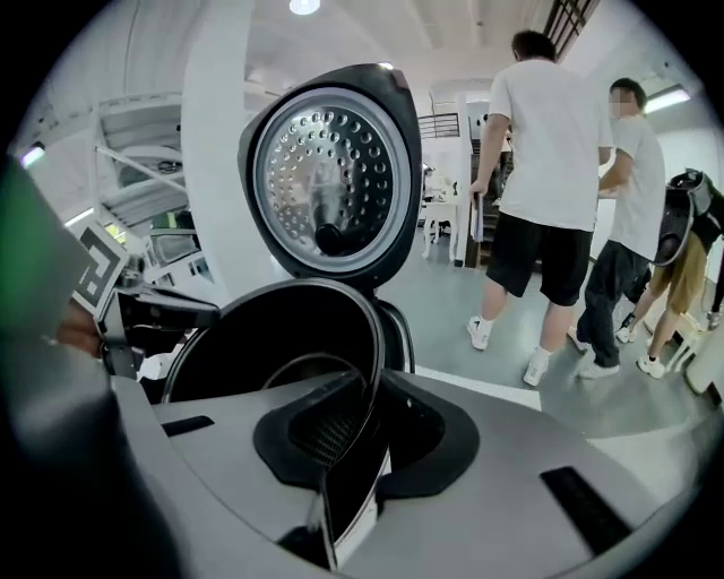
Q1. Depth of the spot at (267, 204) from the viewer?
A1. The camera is 0.224 meters from the spot at (267, 204).

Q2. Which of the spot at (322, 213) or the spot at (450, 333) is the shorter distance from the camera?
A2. The spot at (322, 213) is nearer.

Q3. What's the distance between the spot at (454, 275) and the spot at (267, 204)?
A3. Roughly 2.043 meters in a straight line.

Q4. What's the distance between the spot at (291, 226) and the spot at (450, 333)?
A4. I'd say 1.295 meters.

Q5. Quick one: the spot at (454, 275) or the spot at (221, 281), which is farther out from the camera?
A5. Probably the spot at (454, 275).

